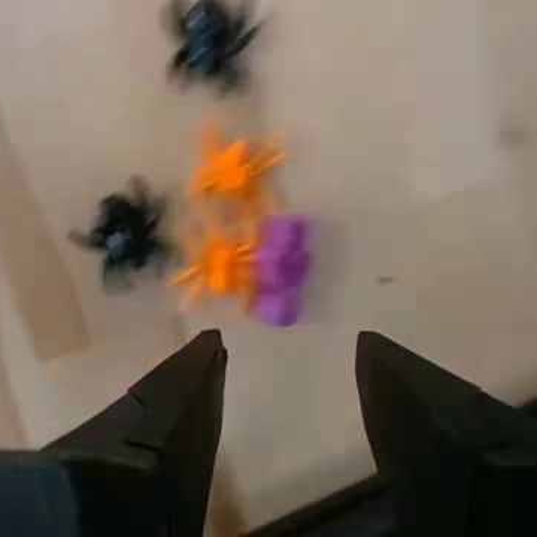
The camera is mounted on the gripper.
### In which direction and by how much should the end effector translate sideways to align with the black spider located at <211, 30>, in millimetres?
left: 23 mm

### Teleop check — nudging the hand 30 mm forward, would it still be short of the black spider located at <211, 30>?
yes

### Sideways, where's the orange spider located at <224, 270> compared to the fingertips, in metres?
left: 0.019 m

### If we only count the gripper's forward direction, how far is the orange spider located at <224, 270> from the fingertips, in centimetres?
~5.0 cm

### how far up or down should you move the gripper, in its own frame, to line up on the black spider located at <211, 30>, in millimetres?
up: 75 mm

